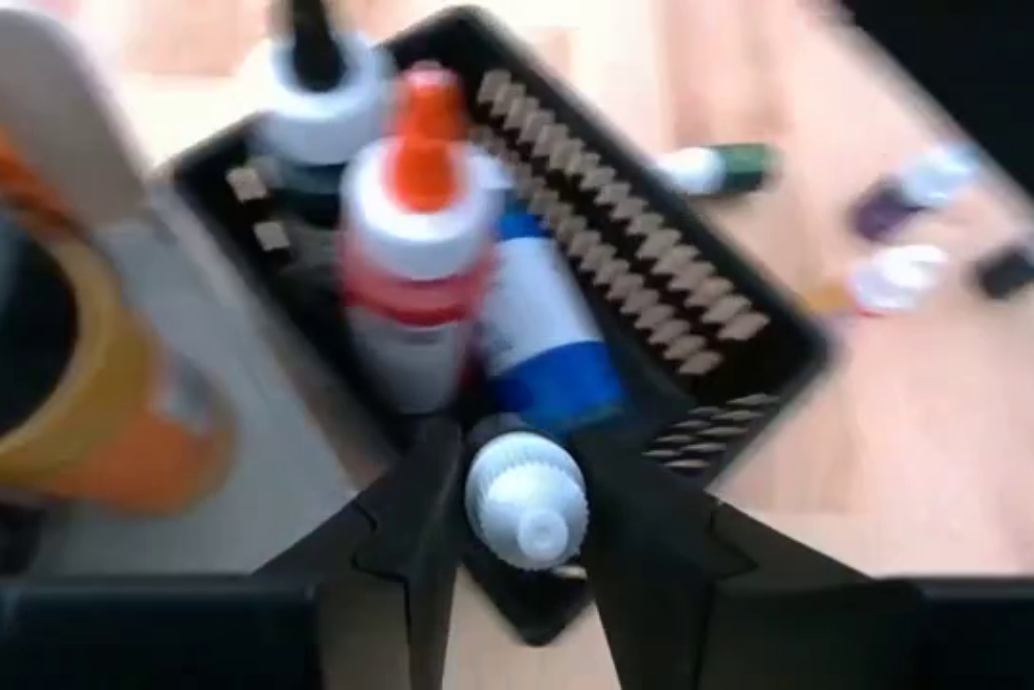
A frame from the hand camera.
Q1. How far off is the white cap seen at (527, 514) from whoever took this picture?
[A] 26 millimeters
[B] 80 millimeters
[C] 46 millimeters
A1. [B]

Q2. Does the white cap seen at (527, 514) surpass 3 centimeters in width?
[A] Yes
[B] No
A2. [B]

